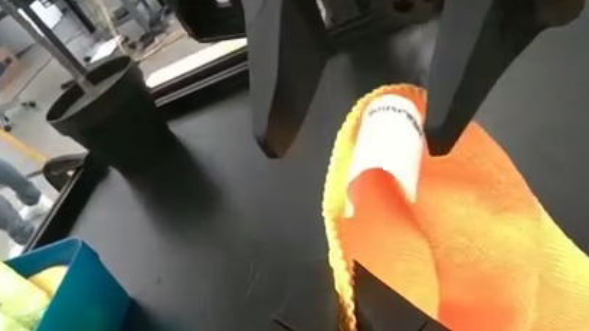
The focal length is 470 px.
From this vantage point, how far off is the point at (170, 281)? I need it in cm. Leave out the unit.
38
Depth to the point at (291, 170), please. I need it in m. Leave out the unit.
0.41
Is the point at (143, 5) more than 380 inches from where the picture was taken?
no
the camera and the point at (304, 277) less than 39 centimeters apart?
yes
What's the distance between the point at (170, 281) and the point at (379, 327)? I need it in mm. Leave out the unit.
337
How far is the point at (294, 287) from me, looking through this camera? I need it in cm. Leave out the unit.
31
